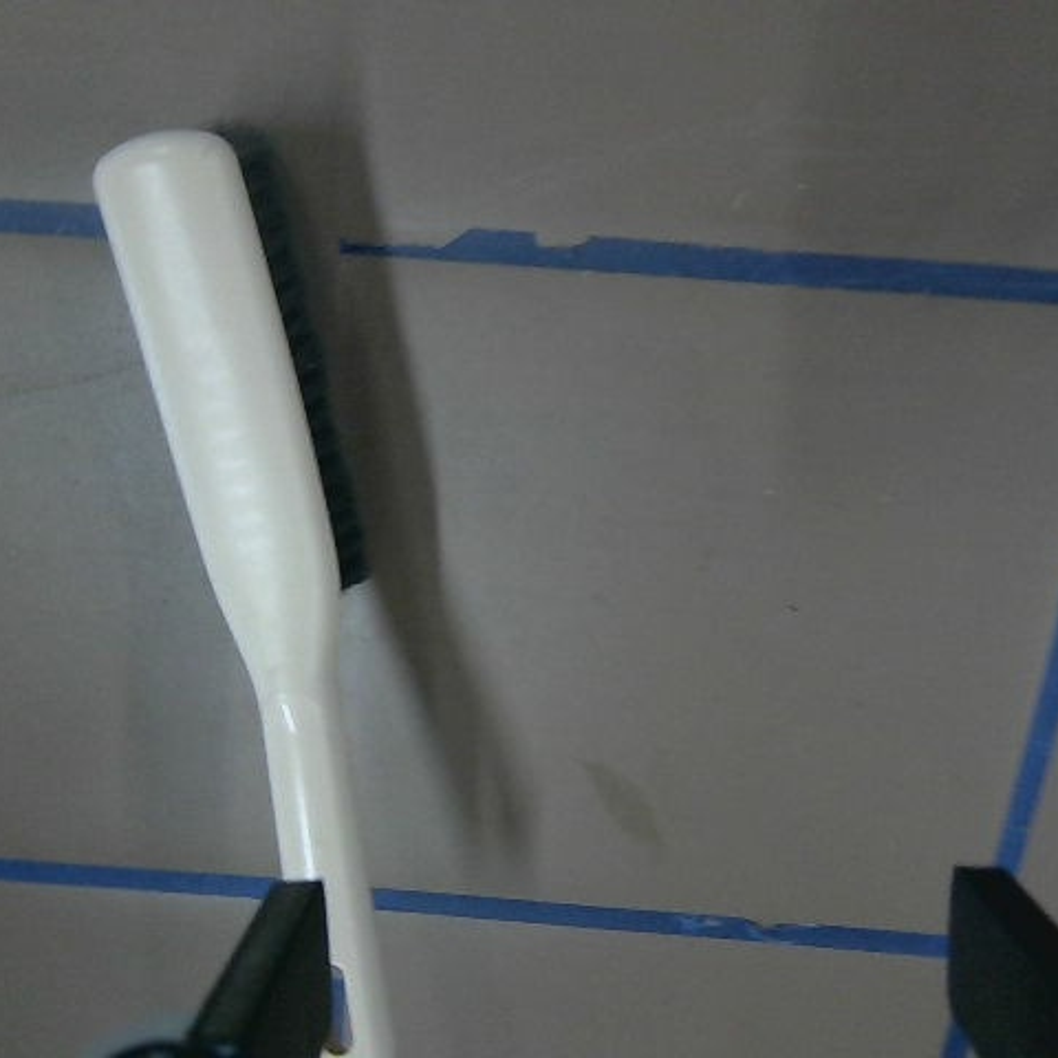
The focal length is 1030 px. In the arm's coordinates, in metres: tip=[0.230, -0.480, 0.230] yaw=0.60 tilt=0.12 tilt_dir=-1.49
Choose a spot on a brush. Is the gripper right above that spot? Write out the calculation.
Brush: pixel (170, 192)
Going straight down, the gripper lands at: (623, 553)
Error right in the image ≈ -0.132 m
Error up in the image ≈ 0.127 m
Image right, in the arm's axes = (cos(yaw), sin(yaw)) = (cos(0.60), sin(0.60)) = (0.825, 0.565)
Image up, in the arm's axes = (-sin(yaw), cos(yaw)) = (-0.565, 0.825)
Move = error right * image right + error up * image up = -0.132 * (0.825, 0.565) + 0.127 * (-0.565, 0.825) = (-0.181, 0.030) m
New position = tip + move = (0.230, -0.480) + (-0.181, 0.030) = (0.049, -0.450) m
Distance to move = sqrt((-0.181)^2 + 0.030^2) = 0.183 m
Lined up (within 0.02 m)? 0.183 >= 0.02, so no
